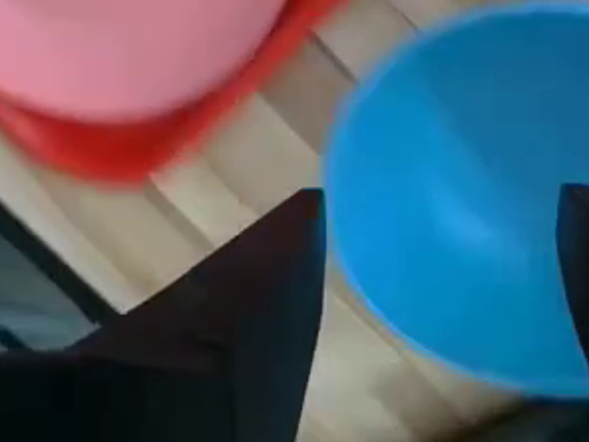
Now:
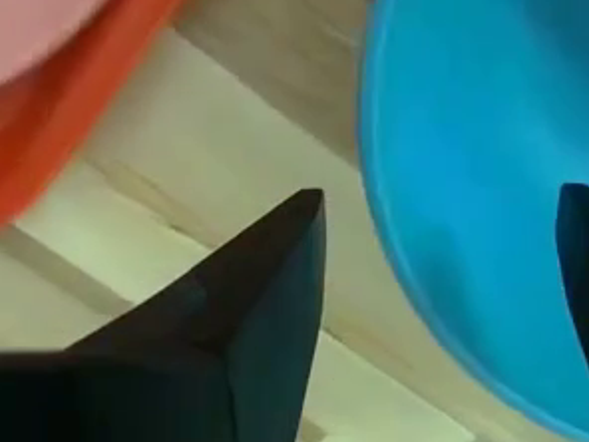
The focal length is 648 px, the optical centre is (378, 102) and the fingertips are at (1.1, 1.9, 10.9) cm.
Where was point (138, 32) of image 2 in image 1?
[238, 94]
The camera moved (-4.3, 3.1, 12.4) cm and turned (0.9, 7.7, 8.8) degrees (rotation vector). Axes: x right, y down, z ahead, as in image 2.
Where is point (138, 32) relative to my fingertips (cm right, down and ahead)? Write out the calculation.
In image 1: (238, 94)
Lens distortion: small
With the camera's turn undone = (238, 94) rotated by (-0.9, -7.7, -8.8) degrees = (145, 133)
Disparity in y = 133 − 32 = 101 px
Pixels from centre = 133 − 102 = 31 px
Depth = (focal length × move down − pixels from centre × move ahead) / disparity = (648 × 3.1 − 31 × 12.4) / 101 = (2008.8 − 384.4) / 101 = 1624.4 / 101 = 16.1 cm
Right of the camera = (x − centre x) × depth / focal length = (138 − 378) × 16.1 / 648 = -6.0 cm
Down from the camera = (y − centre y) × depth / focal length = (32 − 102) × 16.1 / 648 = -1.7 cm
Offset = (right, down, depth) − fingertips = (-6.0, -1.7, 16.1) − (1.1, 1.9, 10.9) = (-7.1, -3.6, 5.2) cm
If I closed now, would that point be between the fingertips? no
